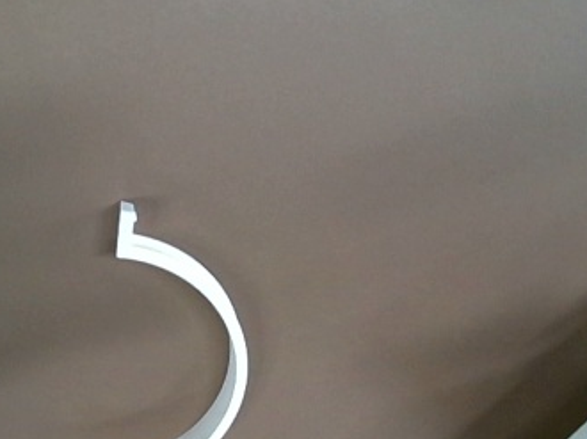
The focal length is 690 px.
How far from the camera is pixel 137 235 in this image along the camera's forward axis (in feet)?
1.251

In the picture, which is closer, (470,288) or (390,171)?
(390,171)

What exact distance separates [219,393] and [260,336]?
0.045 metres

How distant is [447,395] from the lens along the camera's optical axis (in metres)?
0.467

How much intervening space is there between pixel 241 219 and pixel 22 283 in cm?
12.9

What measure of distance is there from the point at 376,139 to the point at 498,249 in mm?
112

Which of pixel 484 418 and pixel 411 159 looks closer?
pixel 411 159

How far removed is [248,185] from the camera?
0.393 metres

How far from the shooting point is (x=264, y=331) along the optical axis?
42.0cm

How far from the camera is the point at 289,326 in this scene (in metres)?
0.424

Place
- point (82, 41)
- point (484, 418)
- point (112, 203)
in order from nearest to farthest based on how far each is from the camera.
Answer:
point (82, 41)
point (112, 203)
point (484, 418)

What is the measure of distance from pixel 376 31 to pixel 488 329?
206 mm

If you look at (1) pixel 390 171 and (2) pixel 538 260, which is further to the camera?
(2) pixel 538 260

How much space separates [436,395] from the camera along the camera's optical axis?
0.465 m

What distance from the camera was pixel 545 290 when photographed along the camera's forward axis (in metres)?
0.461

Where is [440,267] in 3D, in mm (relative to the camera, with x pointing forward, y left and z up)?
(437, -91, -31)

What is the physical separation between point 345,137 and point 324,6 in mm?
71

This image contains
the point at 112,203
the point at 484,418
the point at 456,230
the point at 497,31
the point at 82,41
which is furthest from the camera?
the point at 484,418

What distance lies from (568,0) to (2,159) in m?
0.323

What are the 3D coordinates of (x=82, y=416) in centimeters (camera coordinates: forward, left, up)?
(40.7, 13.0, -12.1)

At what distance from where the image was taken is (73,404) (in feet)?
1.324

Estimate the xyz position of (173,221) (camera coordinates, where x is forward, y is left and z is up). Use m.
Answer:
(0.388, 0.068, -0.001)

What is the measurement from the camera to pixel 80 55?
1.160 feet
